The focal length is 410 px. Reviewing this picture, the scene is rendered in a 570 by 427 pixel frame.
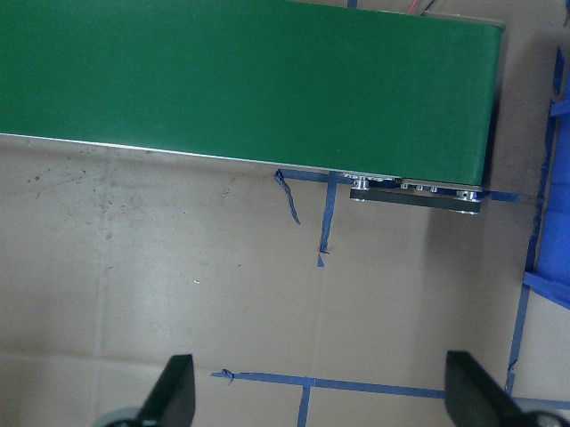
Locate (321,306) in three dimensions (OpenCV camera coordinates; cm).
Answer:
(4.0, 10.6, 47.3)

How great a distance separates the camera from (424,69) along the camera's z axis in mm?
385

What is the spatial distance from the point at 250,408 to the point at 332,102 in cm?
35.6

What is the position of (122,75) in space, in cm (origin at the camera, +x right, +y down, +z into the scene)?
(-15.2, -12.8, 38.2)

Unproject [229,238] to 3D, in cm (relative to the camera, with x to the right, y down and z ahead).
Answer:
(-6.5, 2.8, 46.5)

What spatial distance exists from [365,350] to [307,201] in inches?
7.32

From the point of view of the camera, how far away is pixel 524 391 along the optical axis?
0.484 m

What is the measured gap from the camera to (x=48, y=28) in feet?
1.239

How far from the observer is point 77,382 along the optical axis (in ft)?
1.574

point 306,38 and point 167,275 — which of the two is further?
point 167,275

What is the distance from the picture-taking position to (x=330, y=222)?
1.524 feet

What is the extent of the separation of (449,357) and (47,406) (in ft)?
1.672

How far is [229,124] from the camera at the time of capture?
38.6 centimetres

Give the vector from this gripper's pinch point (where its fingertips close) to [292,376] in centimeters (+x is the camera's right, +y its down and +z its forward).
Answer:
(-0.5, 13.2, 32.1)

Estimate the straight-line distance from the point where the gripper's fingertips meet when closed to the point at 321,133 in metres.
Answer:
0.264

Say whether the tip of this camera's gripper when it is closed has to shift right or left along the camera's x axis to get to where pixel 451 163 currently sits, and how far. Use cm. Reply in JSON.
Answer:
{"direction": "right", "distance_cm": 14.3}

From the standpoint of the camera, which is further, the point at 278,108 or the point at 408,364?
the point at 408,364

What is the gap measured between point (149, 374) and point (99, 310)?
0.094 metres

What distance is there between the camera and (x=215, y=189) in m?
0.460

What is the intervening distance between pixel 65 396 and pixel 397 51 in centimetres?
52.2

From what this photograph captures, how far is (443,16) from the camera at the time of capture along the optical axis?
0.445m

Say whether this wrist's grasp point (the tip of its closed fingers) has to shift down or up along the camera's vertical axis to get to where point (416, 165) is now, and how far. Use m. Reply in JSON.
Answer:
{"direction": "up", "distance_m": 0.103}

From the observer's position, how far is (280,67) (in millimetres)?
383

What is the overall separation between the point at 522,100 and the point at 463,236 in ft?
0.532
